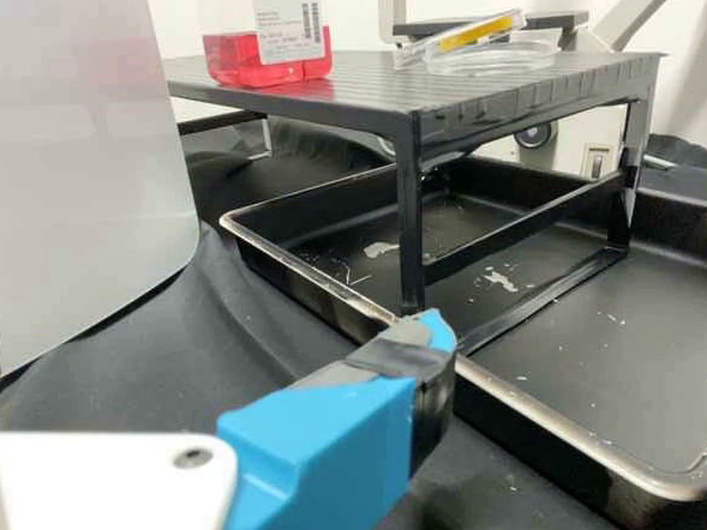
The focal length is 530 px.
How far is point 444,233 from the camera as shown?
1.632 feet

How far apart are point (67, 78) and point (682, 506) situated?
15.25 inches

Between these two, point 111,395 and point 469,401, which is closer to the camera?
point 469,401

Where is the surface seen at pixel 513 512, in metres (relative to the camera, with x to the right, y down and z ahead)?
(0.068, 0.106, 0.230)

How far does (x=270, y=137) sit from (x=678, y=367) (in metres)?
0.683

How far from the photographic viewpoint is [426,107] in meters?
0.251

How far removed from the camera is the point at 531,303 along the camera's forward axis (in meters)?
0.373

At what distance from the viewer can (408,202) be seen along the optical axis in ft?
0.851

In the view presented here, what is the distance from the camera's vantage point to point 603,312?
0.363 meters

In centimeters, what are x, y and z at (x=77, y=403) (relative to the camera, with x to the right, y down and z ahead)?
(-16.0, 8.0, 31.5)

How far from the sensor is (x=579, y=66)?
33.3cm

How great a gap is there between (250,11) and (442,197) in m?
0.297

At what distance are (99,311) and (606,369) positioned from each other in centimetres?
33.9

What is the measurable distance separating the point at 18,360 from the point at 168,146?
0.596 ft

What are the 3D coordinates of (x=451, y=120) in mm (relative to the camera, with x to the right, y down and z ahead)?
(47, -69, 258)

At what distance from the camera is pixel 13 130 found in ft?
1.053

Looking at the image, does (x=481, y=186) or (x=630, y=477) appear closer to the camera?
(x=630, y=477)

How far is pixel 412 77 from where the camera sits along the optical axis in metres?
0.355

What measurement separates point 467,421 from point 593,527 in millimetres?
72

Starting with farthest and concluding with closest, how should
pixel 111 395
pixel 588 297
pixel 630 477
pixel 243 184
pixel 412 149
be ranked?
pixel 243 184, pixel 588 297, pixel 111 395, pixel 412 149, pixel 630 477

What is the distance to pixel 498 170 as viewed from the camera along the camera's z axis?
21.05 inches

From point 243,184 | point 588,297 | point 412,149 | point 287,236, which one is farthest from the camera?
point 243,184

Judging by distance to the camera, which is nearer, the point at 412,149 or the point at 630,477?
the point at 630,477
